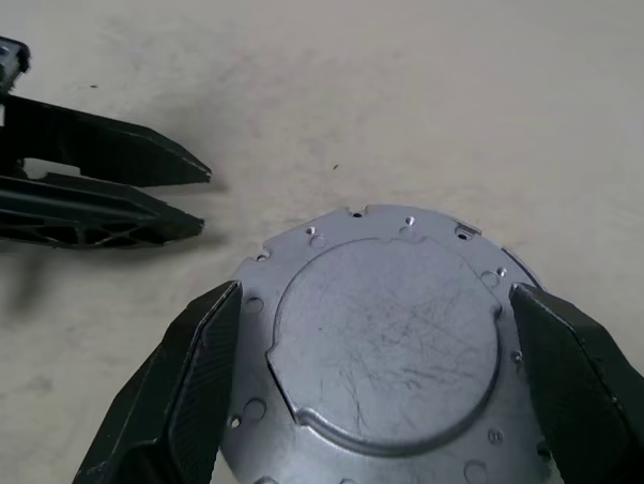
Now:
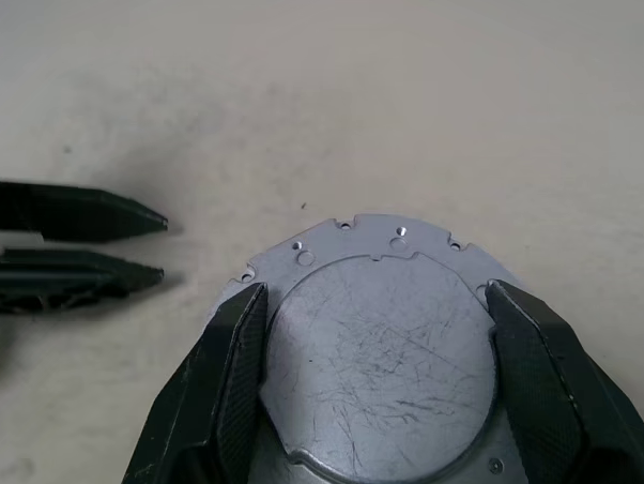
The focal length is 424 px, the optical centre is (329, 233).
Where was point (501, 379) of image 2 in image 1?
on the gripper
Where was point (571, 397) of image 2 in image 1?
on the gripper
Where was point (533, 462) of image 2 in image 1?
on the gripper
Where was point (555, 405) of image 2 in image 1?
on the gripper
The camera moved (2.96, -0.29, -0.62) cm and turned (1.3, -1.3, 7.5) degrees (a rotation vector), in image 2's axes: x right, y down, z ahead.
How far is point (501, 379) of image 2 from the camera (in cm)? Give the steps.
Match in image 1: it moves with the camera, so can't triangulate
Depth ≈ 9.1 cm
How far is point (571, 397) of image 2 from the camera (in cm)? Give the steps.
Match in image 1: it moves with the camera, so can't triangulate
Depth ≈ 6.5 cm
